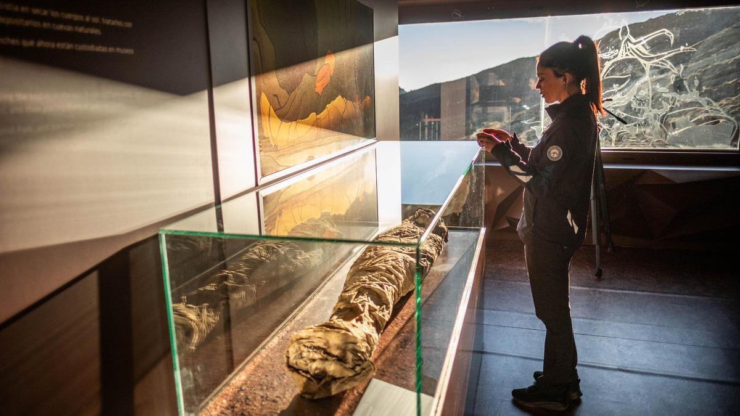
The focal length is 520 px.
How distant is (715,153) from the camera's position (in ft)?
16.1

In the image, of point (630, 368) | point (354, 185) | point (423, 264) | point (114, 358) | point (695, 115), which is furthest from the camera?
point (695, 115)

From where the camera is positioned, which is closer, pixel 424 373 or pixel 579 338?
pixel 424 373

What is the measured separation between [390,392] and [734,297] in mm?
3661

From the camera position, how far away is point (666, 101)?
4996 millimetres

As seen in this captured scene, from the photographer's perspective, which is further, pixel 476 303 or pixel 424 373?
pixel 476 303

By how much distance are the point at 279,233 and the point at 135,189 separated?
14.7 inches

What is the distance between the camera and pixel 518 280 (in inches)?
160

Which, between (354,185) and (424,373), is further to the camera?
(354,185)

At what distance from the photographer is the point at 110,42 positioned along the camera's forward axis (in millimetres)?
1134

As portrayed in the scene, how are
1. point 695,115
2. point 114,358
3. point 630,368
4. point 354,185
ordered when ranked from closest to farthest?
point 114,358
point 354,185
point 630,368
point 695,115

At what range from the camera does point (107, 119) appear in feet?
3.70

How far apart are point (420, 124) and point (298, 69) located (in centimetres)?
373

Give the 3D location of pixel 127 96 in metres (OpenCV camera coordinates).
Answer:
(-0.55, -0.25, 1.19)

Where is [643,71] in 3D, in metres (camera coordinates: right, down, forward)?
(2.60, -1.29, 4.98)

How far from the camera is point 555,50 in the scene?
2084 millimetres

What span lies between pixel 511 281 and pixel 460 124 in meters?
2.16

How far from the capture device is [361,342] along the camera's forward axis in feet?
3.61

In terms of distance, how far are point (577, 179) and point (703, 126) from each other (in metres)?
3.71

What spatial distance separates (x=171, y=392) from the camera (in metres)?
1.43

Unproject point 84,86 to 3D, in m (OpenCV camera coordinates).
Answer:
(-0.58, -0.25, 1.07)

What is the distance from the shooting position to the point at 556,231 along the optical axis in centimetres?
216

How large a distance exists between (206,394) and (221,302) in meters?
0.22
